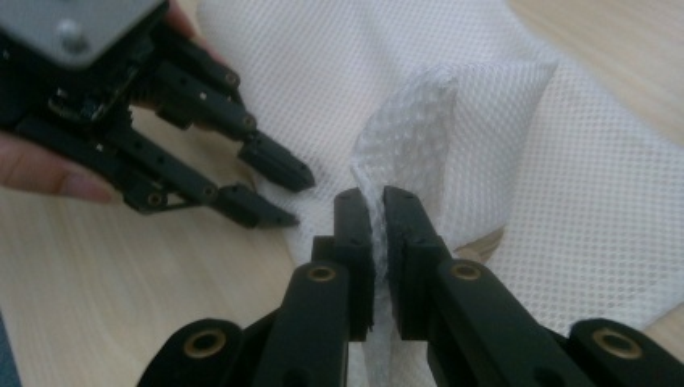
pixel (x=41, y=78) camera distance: 11cm
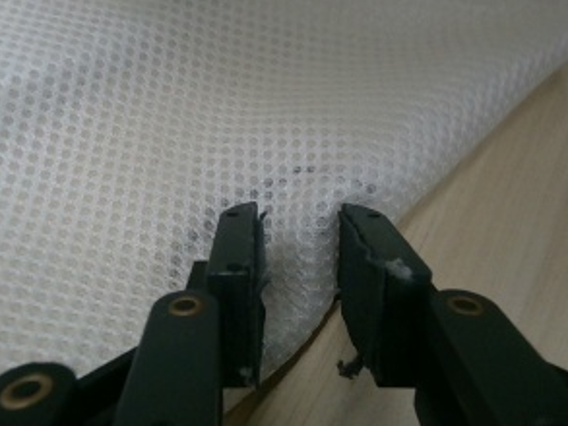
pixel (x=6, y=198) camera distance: 10cm
